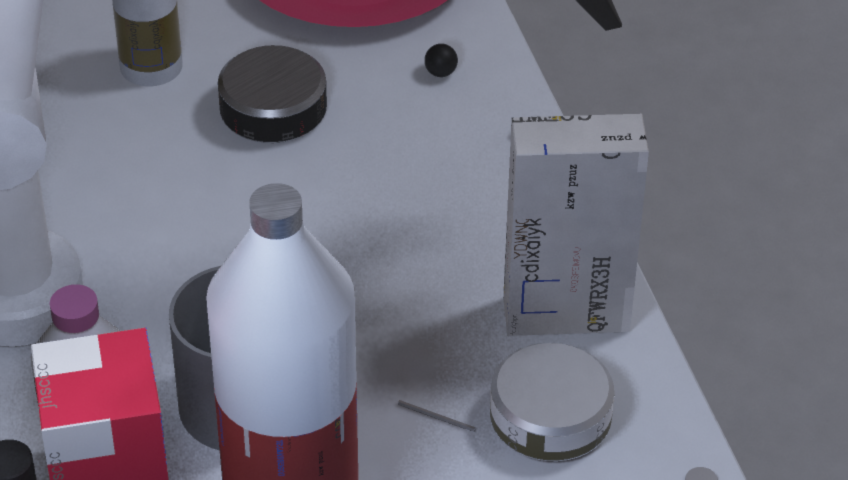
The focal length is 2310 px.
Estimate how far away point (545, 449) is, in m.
1.572
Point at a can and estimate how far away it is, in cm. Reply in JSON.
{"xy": [551, 401], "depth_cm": 157.7}
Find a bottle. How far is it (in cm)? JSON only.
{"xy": [283, 350], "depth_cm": 134.3}
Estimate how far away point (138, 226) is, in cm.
174.3
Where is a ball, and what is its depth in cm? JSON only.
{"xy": [441, 60], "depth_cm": 184.5}
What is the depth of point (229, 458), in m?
1.440
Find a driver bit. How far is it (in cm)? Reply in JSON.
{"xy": [436, 416], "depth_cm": 160.9}
